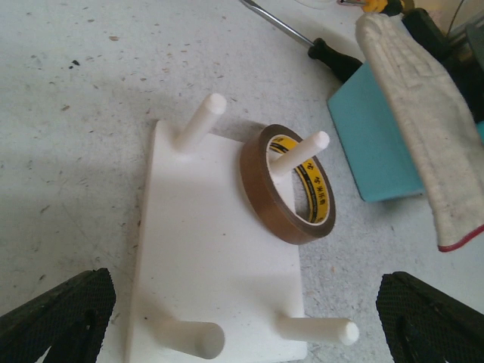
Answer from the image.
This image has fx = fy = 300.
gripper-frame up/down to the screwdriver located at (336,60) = 5.4 cm up
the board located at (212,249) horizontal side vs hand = Left
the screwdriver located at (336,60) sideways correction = 10.8 cm to the right
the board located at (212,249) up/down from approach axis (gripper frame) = 5.1 cm down
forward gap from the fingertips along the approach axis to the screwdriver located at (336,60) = 32.6 cm
